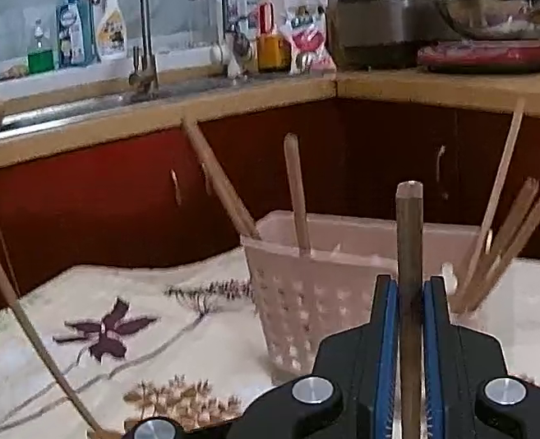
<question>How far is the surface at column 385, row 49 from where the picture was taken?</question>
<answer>116.2 cm</answer>
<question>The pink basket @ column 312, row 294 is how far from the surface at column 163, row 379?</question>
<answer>20.6 cm</answer>
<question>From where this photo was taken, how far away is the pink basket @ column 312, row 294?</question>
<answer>37.4 cm</answer>
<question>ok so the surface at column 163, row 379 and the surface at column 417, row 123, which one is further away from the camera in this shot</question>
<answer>The surface at column 417, row 123</answer>
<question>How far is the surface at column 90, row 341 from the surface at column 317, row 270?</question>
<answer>33.5 cm</answer>
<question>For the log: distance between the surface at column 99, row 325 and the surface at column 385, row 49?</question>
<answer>92.5 cm</answer>
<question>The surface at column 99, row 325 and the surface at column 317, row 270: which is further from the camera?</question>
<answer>The surface at column 99, row 325</answer>
